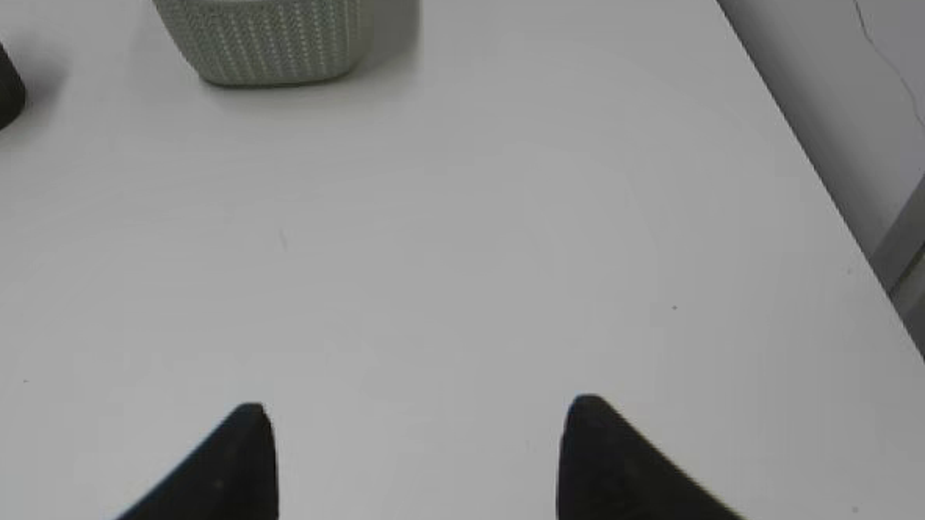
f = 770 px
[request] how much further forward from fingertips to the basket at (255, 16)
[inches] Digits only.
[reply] 16.0
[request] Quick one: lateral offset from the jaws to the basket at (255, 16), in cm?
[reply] left by 9.3
